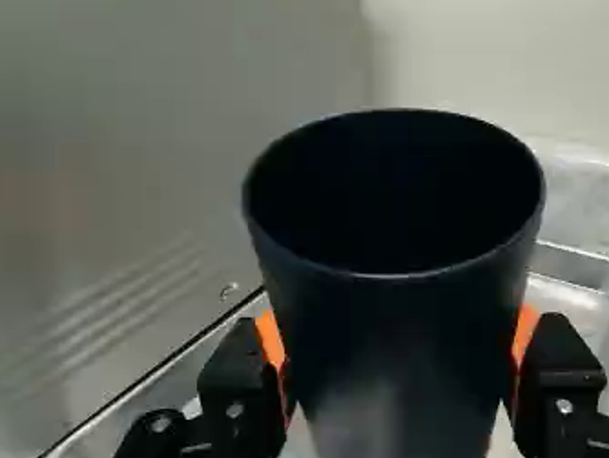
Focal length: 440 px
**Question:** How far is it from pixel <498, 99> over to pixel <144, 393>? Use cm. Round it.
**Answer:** I'd say 34 cm.

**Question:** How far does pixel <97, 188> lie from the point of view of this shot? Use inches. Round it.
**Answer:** That's 9 in.

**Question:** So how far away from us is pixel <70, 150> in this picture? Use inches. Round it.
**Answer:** Its depth is about 8 in.

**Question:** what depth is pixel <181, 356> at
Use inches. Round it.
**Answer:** I'd say 12 in.

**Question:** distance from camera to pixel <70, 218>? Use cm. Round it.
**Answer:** I'd estimate 22 cm.

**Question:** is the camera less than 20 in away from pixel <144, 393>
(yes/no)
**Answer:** Yes.

